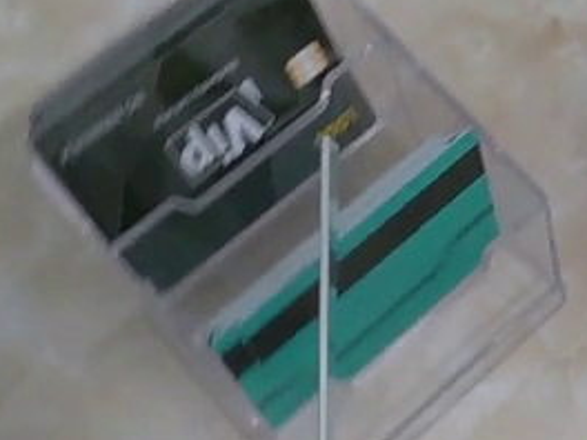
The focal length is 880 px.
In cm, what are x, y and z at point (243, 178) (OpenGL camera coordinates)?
(-1.4, 1.2, -25.5)

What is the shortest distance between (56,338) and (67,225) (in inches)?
1.60

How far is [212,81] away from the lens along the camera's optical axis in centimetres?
24.5

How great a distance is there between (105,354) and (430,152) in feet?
0.407

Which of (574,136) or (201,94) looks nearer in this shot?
(201,94)

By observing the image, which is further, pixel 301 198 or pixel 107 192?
pixel 301 198

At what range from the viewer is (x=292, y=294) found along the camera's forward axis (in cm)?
22.8

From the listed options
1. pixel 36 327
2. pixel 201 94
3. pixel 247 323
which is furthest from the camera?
pixel 36 327

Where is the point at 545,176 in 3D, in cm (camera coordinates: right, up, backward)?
(8.5, 1.4, -29.3)

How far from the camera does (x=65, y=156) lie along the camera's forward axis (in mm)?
233

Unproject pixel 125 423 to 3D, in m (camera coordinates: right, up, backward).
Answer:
(-0.053, -0.064, -0.272)

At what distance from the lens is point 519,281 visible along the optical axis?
278 mm

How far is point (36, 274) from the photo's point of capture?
297 millimetres

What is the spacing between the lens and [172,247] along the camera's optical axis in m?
0.251

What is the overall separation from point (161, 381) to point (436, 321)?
90 mm

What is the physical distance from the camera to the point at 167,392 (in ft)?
0.903

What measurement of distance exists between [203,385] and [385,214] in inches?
3.37

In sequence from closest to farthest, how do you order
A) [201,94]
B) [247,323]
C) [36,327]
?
[247,323], [201,94], [36,327]

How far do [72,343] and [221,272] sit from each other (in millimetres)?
62

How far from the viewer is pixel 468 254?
26.7 centimetres

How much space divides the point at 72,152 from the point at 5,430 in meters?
0.100

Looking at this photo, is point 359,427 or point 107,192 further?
point 359,427

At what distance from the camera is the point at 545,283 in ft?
0.907
